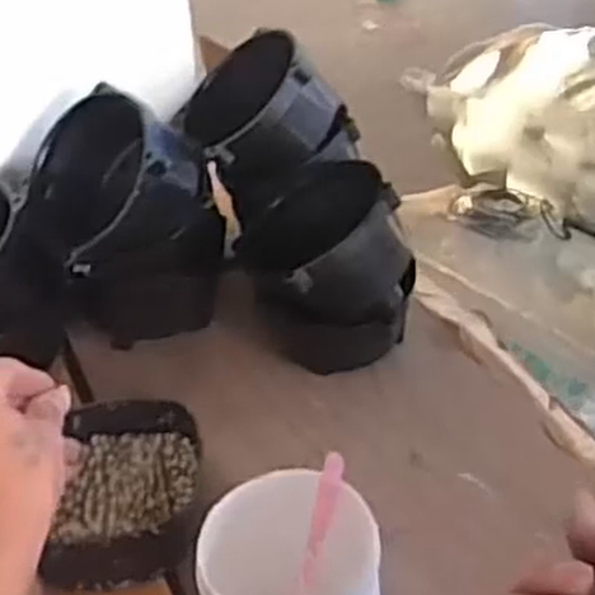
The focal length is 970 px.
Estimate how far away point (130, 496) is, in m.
0.61
